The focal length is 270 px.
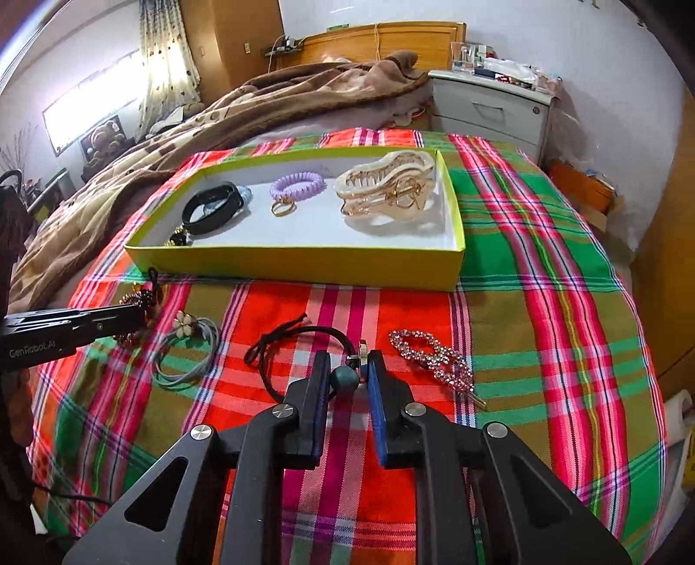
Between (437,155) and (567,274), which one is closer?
(567,274)

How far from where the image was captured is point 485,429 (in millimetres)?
62

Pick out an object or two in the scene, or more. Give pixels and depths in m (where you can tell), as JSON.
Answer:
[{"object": "grey nightstand", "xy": [491, 104], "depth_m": 0.567}, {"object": "flower", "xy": [184, 324], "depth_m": 0.144}, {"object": "brown blanket", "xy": [261, 100]}, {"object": "rhinestone clip", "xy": [430, 357], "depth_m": 0.124}, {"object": "black hair tie", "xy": [296, 343]}, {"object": "yellow-green box", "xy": [304, 265], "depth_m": 0.155}]

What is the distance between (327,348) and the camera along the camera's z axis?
14.1cm

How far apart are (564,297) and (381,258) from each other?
13.2cm

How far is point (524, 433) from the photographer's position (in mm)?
96

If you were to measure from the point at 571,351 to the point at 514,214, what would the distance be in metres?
0.131

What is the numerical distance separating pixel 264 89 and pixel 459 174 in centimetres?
125.6

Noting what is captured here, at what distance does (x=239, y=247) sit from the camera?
5.96 inches

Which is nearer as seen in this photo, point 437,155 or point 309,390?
point 309,390

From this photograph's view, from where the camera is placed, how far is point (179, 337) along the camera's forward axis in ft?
0.471

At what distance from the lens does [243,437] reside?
0.066m

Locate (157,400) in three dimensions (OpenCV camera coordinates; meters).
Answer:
(-0.115, 0.067, 0.124)

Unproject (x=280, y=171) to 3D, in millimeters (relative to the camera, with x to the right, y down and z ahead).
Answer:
(-71, -131, 264)

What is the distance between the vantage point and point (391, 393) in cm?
8.6

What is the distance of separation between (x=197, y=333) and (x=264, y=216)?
0.397ft

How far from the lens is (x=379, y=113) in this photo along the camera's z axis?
633 mm
